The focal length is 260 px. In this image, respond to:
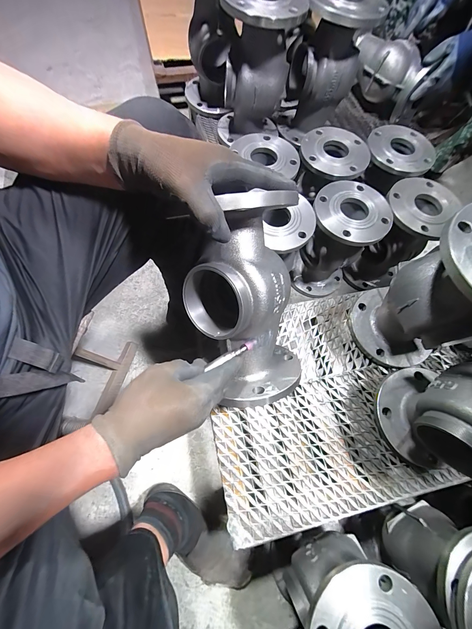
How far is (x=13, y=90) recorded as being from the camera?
27.3cm

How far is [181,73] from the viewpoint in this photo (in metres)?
0.954

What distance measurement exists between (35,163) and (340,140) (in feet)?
2.282

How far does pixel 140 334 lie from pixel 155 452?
1.008 ft

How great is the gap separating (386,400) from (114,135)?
1.922ft

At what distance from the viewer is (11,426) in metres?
0.321

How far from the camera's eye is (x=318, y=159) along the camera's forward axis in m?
0.647

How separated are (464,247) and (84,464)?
468mm

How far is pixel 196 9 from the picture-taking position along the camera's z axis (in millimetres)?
619

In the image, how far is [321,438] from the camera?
48.5 centimetres

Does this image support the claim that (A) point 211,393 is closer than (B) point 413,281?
Yes

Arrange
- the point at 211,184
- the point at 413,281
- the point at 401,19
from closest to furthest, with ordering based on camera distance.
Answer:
the point at 211,184
the point at 413,281
the point at 401,19

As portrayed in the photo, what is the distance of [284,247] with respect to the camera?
551 millimetres

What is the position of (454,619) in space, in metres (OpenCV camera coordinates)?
(0.280, 0.391, 0.332)

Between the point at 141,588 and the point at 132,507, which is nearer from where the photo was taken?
the point at 141,588

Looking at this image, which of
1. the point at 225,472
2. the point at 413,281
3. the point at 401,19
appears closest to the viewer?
the point at 413,281

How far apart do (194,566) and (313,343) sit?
20.11 inches

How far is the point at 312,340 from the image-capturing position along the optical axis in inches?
21.83

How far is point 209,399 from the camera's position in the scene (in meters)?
0.293

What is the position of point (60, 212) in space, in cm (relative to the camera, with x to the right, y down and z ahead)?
(-23.3, -13.5, 34.5)

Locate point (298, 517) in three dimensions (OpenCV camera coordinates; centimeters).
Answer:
(10.5, 33.9, 43.4)

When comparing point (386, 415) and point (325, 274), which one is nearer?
point (386, 415)

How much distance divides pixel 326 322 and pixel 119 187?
0.459 meters
